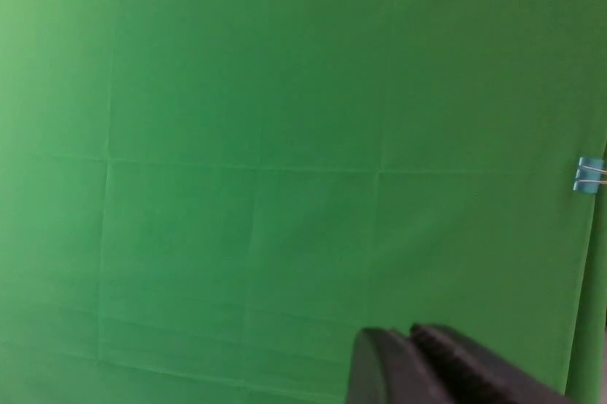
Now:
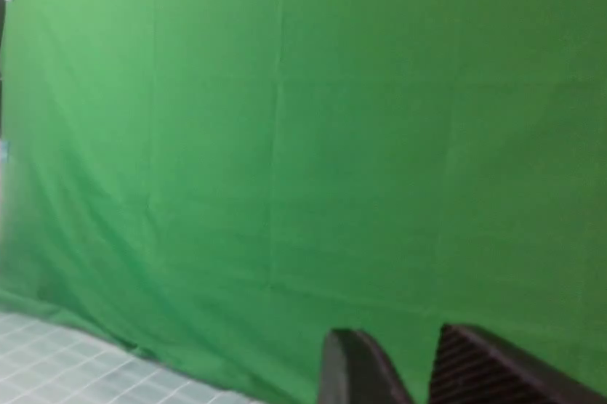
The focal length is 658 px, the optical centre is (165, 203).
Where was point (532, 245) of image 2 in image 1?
[326, 319]
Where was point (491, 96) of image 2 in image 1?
[289, 186]
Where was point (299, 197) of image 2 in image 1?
[126, 274]
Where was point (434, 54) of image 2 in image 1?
[242, 146]
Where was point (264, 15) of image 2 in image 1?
[95, 102]
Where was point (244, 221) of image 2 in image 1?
[74, 298]
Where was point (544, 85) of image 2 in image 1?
[330, 178]
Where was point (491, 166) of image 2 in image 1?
[290, 247]
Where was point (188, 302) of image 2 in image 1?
[17, 382]
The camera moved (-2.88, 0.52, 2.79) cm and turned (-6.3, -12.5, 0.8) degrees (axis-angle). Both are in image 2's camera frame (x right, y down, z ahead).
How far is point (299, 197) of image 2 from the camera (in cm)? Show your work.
Match in image 1: (126, 274)
Lens distortion: small
With the camera's turn undone = (126, 274) rotated by (6.3, 12.5, -0.8) degrees = (271, 201)
Disparity in x = 271 - 299 = -28 px
Pixels from centre = 271 - 165 = 106 px
Depth = (focal length * move right - pixels from centre * move ahead) / disparity = (658 * (-2.88) - 106 * 2.79) / (-28) = (-1895.04 - 295.74) / (-28) = -2190.78 / (-28) = 78.2 cm
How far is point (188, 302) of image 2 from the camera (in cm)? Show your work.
Match in image 1: (17, 382)
Lens distortion: small
With the camera's turn undone = (17, 382) rotated by (6.3, 12.5, -0.8) degrees = (167, 304)
Disparity in x = 167 - 188 = -21 px
Pixels from centre = 167 - 165 = 2 px
Depth = (focal length * move right - pixels from centre * move ahead) / disparity = (658 * (-2.88) - 2 * 2.79) / (-21) = (-1895.04 - 5.58) / (-21) = -1900.62 / (-21) = 90.5 cm
